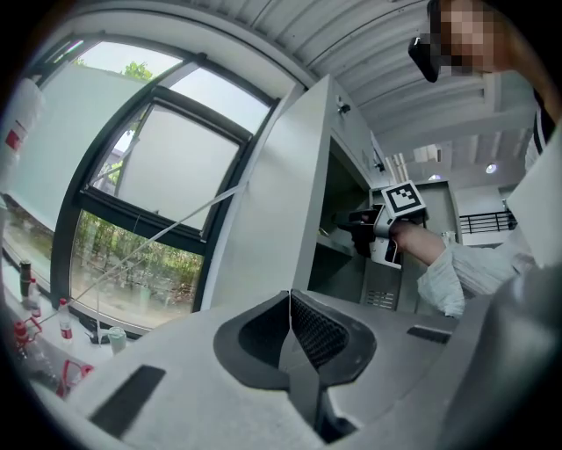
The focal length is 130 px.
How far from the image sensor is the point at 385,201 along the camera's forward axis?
20.6 centimetres

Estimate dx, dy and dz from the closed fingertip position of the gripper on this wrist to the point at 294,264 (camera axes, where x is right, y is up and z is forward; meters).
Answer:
(0.005, 0.001, 0.061)

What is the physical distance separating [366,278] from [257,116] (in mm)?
1385

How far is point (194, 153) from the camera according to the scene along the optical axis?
28.07 inches

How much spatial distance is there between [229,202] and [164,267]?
550 mm

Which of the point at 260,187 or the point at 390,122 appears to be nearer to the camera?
the point at 260,187

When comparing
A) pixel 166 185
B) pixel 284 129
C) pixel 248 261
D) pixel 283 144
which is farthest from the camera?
pixel 166 185

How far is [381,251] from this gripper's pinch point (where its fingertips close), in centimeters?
19.7

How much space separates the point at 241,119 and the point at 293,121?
0.797 meters

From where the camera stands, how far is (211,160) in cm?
77.7

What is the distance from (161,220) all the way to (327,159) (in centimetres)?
79.7

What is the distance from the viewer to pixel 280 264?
0.635 feet

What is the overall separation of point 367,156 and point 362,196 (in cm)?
15.9

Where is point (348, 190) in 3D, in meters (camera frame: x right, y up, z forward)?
(0.243, 0.135, 0.474)

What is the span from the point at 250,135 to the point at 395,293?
119.3cm

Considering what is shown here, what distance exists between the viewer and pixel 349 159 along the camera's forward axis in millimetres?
307

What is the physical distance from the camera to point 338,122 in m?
0.297

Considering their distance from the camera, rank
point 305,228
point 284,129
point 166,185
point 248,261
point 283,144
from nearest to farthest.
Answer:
point 305,228 → point 248,261 → point 283,144 → point 284,129 → point 166,185

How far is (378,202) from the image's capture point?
371mm

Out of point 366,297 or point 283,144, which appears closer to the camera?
point 366,297

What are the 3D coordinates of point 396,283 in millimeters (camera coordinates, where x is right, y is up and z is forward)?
(281, -146, 262)

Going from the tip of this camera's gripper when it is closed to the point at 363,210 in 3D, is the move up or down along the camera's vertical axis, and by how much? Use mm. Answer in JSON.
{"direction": "up", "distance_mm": 84}

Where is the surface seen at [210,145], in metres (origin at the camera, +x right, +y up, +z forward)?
(-0.519, 0.559, 0.775)

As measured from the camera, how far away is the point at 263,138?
778 mm

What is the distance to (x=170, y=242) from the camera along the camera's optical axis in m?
0.573

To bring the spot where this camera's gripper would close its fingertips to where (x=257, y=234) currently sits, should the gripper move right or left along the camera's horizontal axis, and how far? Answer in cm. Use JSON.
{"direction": "left", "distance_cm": 6.9}

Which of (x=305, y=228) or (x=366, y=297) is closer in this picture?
(x=305, y=228)
